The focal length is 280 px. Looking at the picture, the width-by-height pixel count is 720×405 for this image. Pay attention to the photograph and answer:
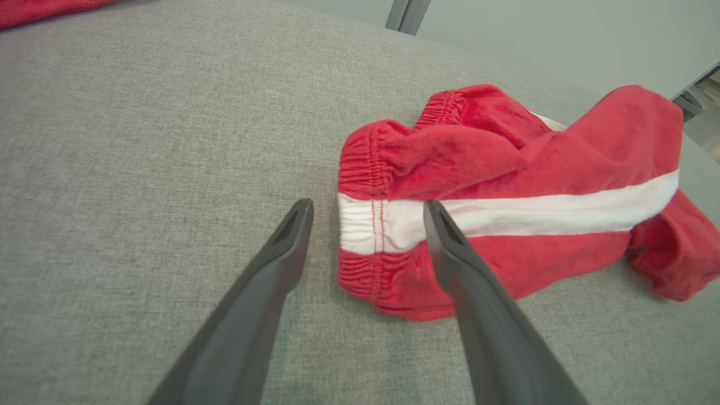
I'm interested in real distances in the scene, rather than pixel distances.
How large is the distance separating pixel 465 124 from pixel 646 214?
4.55 inches

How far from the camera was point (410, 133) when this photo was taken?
119 millimetres

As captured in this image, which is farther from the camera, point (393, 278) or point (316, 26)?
point (316, 26)

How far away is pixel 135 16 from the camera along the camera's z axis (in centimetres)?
20.3

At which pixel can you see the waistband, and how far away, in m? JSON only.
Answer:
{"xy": [360, 225], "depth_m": 0.105}

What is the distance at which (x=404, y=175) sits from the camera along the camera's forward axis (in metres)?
0.115

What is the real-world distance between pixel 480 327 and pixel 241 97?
7.25 inches

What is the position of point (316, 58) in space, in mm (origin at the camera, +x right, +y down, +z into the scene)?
(-37, -113, 229)

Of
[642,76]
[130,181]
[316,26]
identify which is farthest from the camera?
[642,76]

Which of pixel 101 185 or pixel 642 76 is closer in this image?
pixel 101 185

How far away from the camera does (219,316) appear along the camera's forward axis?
2.38 inches

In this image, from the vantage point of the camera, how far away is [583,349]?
0.149 meters

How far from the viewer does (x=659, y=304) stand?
0.184 metres

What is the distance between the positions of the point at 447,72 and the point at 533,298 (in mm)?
222

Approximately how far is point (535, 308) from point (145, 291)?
19.3 cm

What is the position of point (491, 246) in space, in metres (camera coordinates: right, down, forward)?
(0.060, 0.025, 0.126)

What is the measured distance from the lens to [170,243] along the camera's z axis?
12.0 centimetres

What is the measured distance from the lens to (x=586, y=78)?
0.751m
